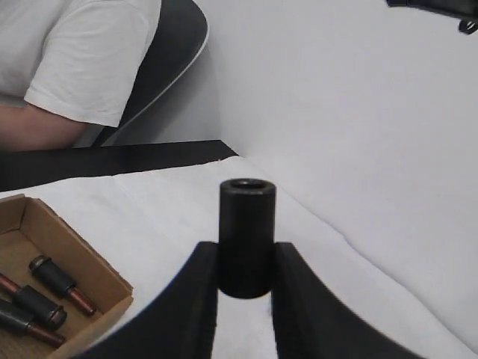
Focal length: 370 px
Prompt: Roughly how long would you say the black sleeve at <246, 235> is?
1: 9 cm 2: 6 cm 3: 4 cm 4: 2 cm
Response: 3

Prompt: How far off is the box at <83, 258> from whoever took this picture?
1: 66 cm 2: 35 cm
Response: 2

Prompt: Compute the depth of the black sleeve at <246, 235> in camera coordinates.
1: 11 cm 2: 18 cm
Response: 1

